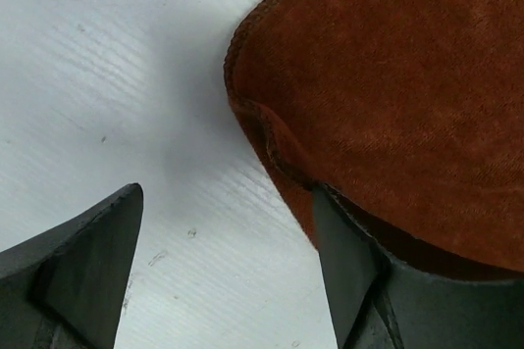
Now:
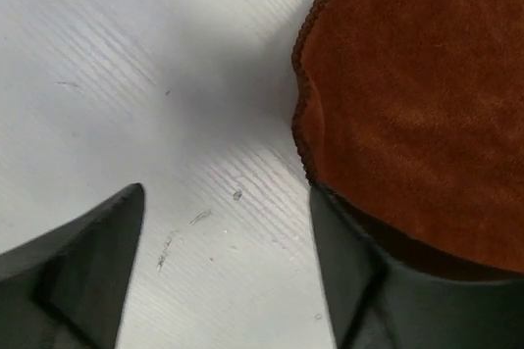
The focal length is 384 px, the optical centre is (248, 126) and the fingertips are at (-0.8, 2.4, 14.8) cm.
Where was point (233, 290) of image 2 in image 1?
[202, 326]
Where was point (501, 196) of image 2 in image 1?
[472, 210]
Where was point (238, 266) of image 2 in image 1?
[204, 302]
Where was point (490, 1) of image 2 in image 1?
[433, 9]
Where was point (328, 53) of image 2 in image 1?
[262, 83]
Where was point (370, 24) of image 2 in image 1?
[304, 47]
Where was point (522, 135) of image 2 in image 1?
[487, 145]
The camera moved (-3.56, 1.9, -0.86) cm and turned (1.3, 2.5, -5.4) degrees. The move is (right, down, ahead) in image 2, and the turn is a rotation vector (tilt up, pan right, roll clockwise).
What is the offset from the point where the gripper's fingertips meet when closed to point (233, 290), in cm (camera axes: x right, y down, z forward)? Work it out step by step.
Same point in image 1: (202, 326)
Lens distortion: small
Corrected for the turn = (202, 326) rotated by (-1.3, -2.5, 5.4) degrees = (165, 333)
Parallax in x = 165 - 233 = -68 px
Pixels from centre = 165 - 248 = -83 px
Depth = (focal length * move right - pixels from centre * move ahead) / parallax = (384 * (-3.56) - (-83) * (-0.86)) / (-68) = (-1367.04 - 71.38) / (-68) = -1438.42 / (-68) = 21.2 cm
Right of the camera = (x - centre x) * depth / focal length = (233 - 248) * 21.2 / 384 = -0.8 cm
Down from the camera = (y - centre y) * depth / focal length = (290 - 126) * 21.2 / 384 = 9.1 cm
Offset = (right, down, depth) - fingertips = (-0.8, 9.1, 21.2) - (-0.8, 2.4, 14.8) = (0.0, 6.7, 6.4) cm
Between the fingers? no
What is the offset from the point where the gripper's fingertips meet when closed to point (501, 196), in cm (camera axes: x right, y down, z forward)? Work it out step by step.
Same point in image 1: (472, 210)
Lens distortion: small
Corrected for the turn = (472, 210) rotated by (-1.3, -2.5, 5.4) degrees = (442, 237)
Parallax in x = 442 - 501 = -59 px
Pixels from centre = 442 - 248 = 194 px
Depth = (focal length * move right - pixels from centre * move ahead) / parallax = (384 * (-3.56) - 194 * (-0.86)) / (-59) = (-1367.04 - (-166.84)) / (-59) = -1200.2 / (-59) = 20.3 cm
Right of the camera ~ 13.6 cm
Down from the camera ~ 3.7 cm
Offset = (right, down, depth) - fingertips = (13.6, 3.7, 20.3) - (-0.8, 2.4, 14.8) = (14.4, 1.3, 5.5) cm
Between the fingers? no
